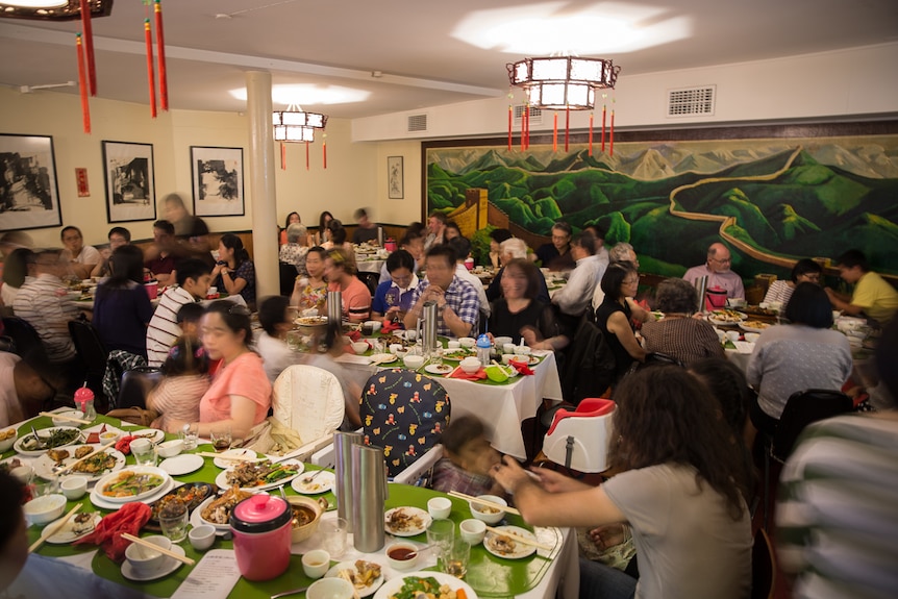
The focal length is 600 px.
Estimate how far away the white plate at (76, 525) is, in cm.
197.9
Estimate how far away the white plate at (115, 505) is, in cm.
220.0
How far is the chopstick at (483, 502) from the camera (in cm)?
209.0
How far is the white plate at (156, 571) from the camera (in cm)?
180.8
